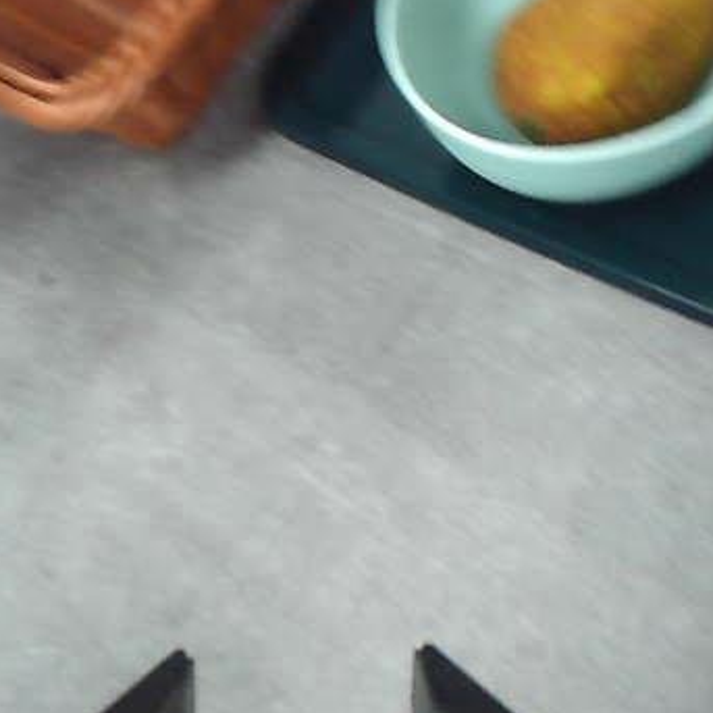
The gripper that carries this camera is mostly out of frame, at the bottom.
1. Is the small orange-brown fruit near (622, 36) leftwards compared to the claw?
Nope
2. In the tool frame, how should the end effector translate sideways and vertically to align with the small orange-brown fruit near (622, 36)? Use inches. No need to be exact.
4 in to the right / 3 in up
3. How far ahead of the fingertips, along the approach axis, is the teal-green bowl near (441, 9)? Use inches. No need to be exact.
9 in
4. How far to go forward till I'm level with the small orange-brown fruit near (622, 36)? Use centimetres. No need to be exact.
20 cm
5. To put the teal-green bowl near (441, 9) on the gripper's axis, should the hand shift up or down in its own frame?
Up
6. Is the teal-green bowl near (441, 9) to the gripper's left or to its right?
Right
